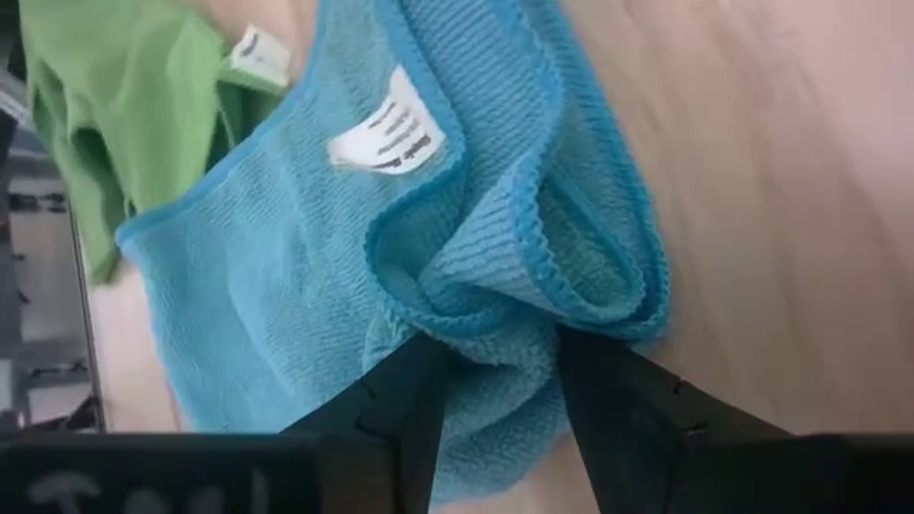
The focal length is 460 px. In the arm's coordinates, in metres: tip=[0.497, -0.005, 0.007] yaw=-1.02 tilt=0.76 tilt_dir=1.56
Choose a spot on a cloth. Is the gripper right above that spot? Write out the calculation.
Cloth: at (140, 116)
Where the gripper would land: (503, 338)
Gap right in the picture ≈ -0.205 m
Gap up in the picture ≈ 0.091 m
Picture right, in the arm's axes = (cos(yaw), sin(yaw)) = (cos(-1.02), sin(-1.02)) = (0.523, -0.852)
Picture up, in the arm's axes = (-sin(yaw), cos(yaw)) = (0.852, 0.523)
Move = gap right · picture right + gap up · picture up = -0.205 · (0.523, -0.852) + 0.091 · (0.852, 0.523) = (-0.030, 0.222) m
Goal = tip + move = (0.497, -0.005) + (-0.030, 0.222) = (0.467, 0.217) m
Distance to move = √((-0.030)² + 0.222²) = 0.224 m
Lined up (within 0.02 m)? 0.224 ≥ 0.02, so no
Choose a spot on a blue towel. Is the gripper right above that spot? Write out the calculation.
Blue towel: at (420, 256)
Where the gripper would land: (503, 338)
Gap right in the picture ≈ -0.020 m
Gap up in the picture ≈ 0.019 m
Picture right, in the arm's axes = (cos(yaw), sin(yaw)) = (cos(-1.02), sin(-1.02)) = (0.523, -0.852)
Picture up, in the arm's axes = (-sin(yaw), cos(yaw)) = (0.852, 0.523)
Move = gap right · picture right + gap up · picture up = -0.020 · (0.523, -0.852) + 0.019 · (0.852, 0.523) = (0.006, 0.027) m
Goal = tip + move = (0.497, -0.005) + (0.006, 0.027) = (0.503, 0.022) m
Distance to move = √(0.006² + 0.027²) = 0.028 m
Lined up (within 0.02 m)? 0.028 ≥ 0.02, so no
